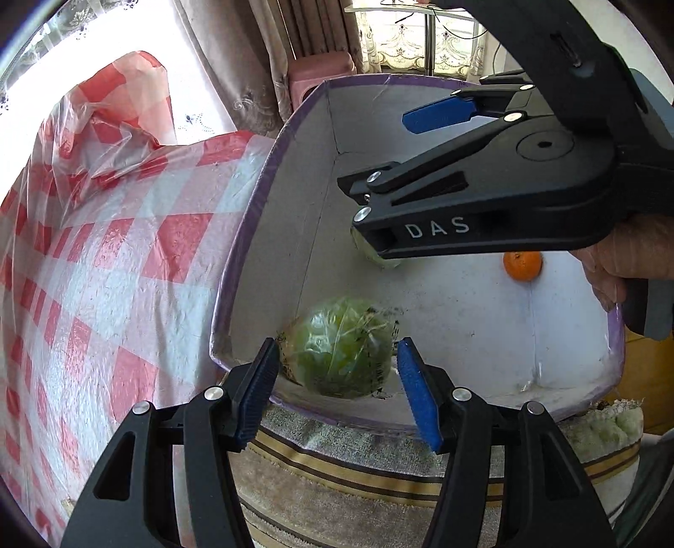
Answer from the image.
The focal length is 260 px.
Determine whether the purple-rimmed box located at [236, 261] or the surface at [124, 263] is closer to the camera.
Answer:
The purple-rimmed box located at [236, 261].
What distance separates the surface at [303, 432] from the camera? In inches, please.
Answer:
5 inches.
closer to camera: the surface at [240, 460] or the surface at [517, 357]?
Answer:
The surface at [240, 460].
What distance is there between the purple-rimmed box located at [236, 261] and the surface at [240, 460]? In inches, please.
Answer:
5 inches.
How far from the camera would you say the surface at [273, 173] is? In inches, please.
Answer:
7 inches.
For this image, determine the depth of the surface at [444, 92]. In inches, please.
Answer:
9 inches.
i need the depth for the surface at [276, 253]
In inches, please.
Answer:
8 inches.
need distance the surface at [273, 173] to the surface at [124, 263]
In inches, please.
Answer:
6 inches.
